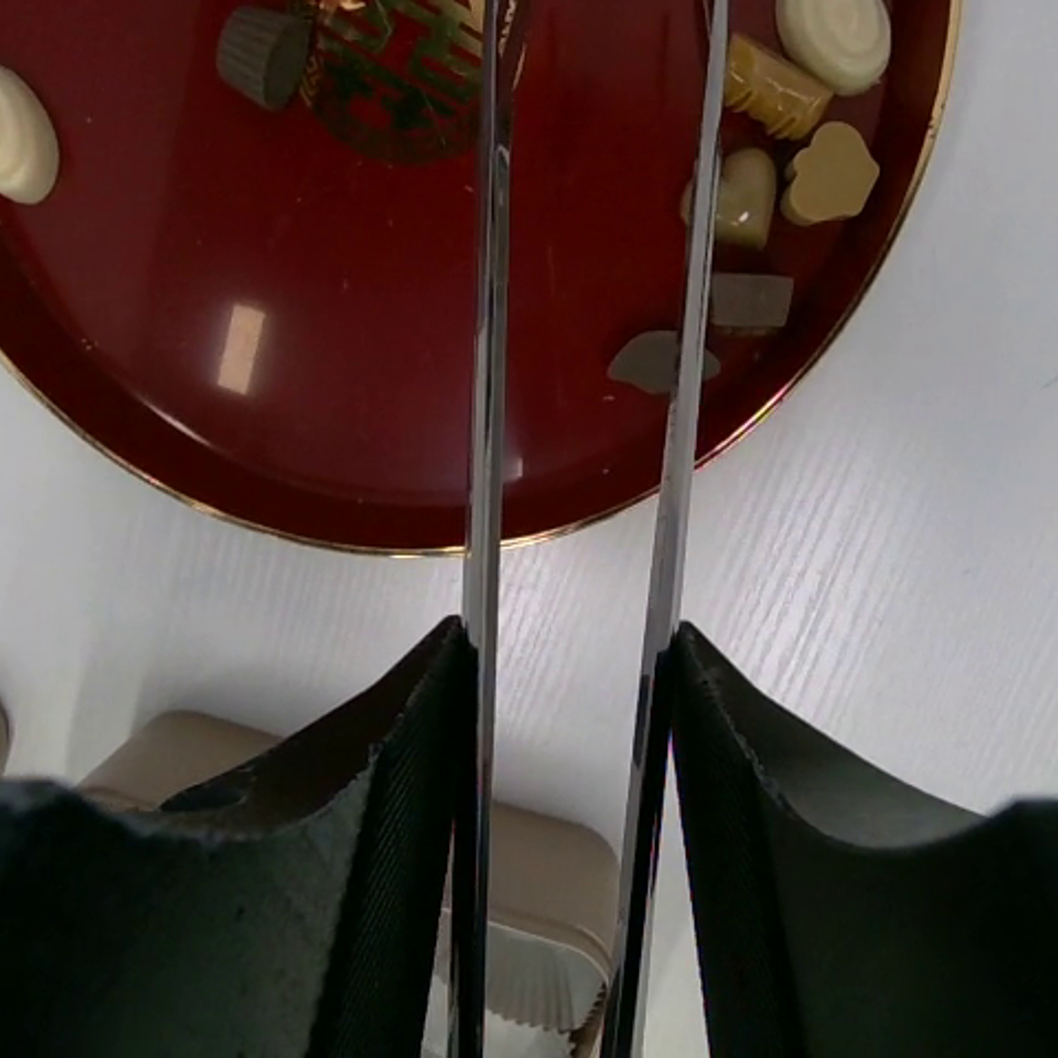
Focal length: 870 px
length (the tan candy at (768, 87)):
0.03 metres.
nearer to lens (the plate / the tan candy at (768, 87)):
The tan candy.
